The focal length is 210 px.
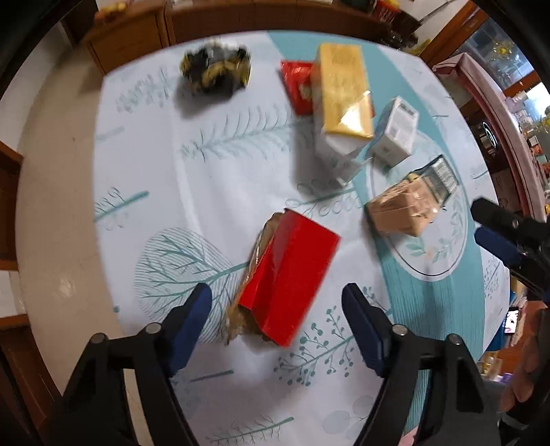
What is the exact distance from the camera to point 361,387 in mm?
157

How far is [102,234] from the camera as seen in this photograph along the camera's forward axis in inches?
5.56

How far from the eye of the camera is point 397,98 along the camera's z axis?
0.561ft

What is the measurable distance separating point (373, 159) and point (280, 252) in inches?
5.76

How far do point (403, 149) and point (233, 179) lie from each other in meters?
0.16

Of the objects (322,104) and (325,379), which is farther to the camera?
(325,379)

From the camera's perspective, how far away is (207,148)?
0.545 ft

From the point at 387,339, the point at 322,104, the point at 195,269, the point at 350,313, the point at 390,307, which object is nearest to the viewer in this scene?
the point at 387,339

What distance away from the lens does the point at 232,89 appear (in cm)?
17.1

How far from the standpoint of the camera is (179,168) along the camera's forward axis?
0.525ft

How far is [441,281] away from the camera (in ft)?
0.62

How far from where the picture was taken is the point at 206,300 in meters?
0.10

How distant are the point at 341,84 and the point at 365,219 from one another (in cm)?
11.9

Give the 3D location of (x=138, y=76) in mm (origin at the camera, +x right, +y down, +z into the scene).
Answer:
(-167, -192, 165)

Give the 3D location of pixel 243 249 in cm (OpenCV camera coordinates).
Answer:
(-2.3, 1.3, 16.0)

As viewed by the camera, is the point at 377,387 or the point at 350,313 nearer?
the point at 350,313

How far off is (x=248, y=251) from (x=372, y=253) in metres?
0.11

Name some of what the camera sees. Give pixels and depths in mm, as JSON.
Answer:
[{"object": "red foil packet", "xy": [297, 86], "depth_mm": 180}, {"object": "torn red carton", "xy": [287, 274], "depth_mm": 119}]
